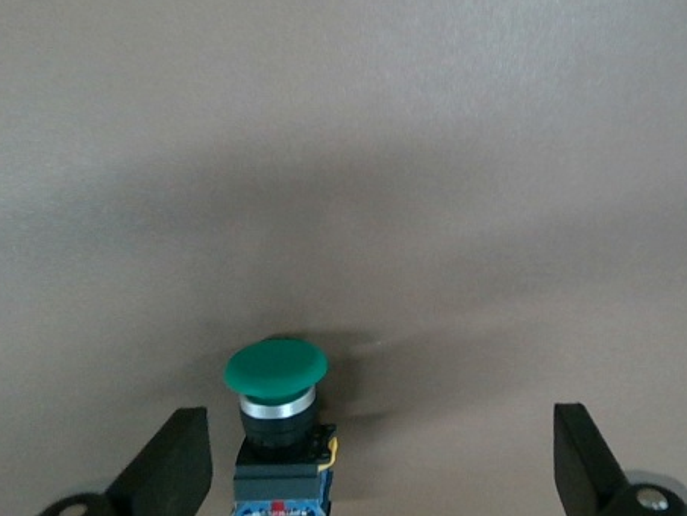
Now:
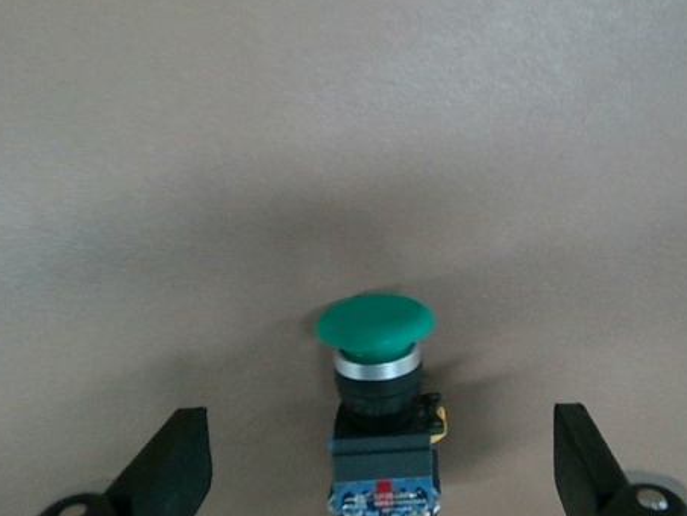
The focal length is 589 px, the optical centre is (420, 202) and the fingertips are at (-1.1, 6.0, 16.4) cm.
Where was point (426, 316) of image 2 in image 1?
[320, 362]
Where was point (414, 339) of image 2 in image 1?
[309, 383]
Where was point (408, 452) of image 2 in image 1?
[299, 478]
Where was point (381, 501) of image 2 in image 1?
out of view
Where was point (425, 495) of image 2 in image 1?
[313, 514]
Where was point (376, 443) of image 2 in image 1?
[272, 470]
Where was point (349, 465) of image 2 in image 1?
[248, 487]
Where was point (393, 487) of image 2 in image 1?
[285, 507]
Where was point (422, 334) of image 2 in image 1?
[315, 379]
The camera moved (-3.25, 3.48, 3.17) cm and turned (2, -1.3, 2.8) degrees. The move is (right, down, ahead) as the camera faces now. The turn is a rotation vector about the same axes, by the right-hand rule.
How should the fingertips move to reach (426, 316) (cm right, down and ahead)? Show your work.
In image 1: (320, 362)
Lens distortion: small
Corrected for the turn = (320, 362) rotated by (-2, 1.3, -2.8) degrees = (341, 388)
Shift in x = 341 - 426 = -85 px
Pixels from centre = 341 - 420 = -79 px
Depth = (focal length * move right - pixels from centre * move ahead) / shift = (589 * (-3.25) - (-79) * 3.17) / (-85) = (-1914.25 - (-250.43)) / (-85) = -1663.82 / (-85) = 19.6 cm
Right of the camera = (x - centre x) * depth / focal length = (426 - 420) * 19.6 / 589 = 0.2 cm
Down from the camera = (y - centre y) * depth / focal length = (316 - 202) * 19.6 / 589 = 3.8 cm
Offset = (right, down, depth) - fingertips = (0.2, 3.8, 19.6) - (-1.1, 6.0, 16.4) = (1.3, -2.2, 3.2) cm
Between the fingers? no
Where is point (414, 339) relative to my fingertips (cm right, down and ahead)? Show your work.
In image 1: (309, 383)
Lens distortion: small
Corrected for the turn = (309, 383) rotated by (-2, 1.3, -2.8) degrees = (331, 410)
Shift in x = 331 - 414 = -83 px
Pixels from centre = 331 - 420 = -89 px
Depth = (focal length * move right - pixels from centre * move ahead) / shift = (589 * (-3.25) - (-89) * 3.17) / (-83) = (-1914.25 - (-282.13)) / (-83) = -1632.12 / (-83) = 19.7 cm
Right of the camera = (x - centre x) * depth / focal length = (414 - 420) * 19.7 / 589 = -0.2 cm
Down from the camera = (y - centre y) * depth / focal length = (339 - 202) * 19.7 / 589 = 4.6 cm
Offset = (right, down, depth) - fingertips = (-0.2, 4.6, 19.7) - (-1.1, 6.0, 16.4) = (0.9, -1.4, 3.3) cm
Between the fingers? no
